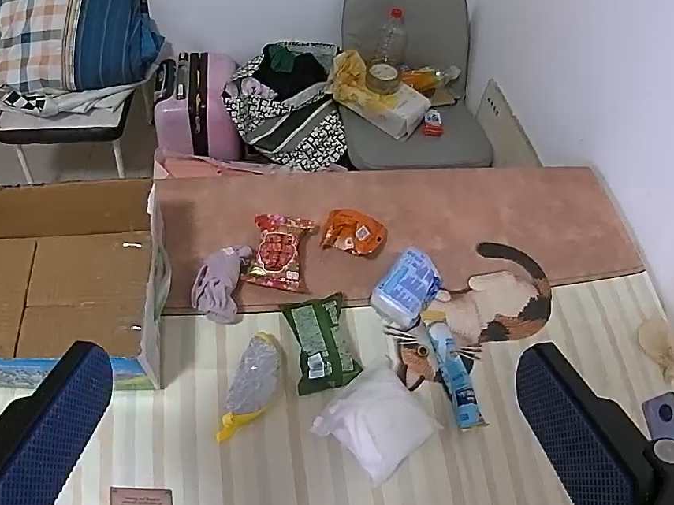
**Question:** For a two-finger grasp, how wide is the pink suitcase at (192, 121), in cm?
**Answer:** 18.9 cm.

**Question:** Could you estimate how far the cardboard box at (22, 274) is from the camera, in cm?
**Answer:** 61.5 cm.

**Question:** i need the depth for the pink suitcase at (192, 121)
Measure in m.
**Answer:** 1.265 m.

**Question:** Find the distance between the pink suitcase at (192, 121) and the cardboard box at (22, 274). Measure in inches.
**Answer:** 28.9 in.

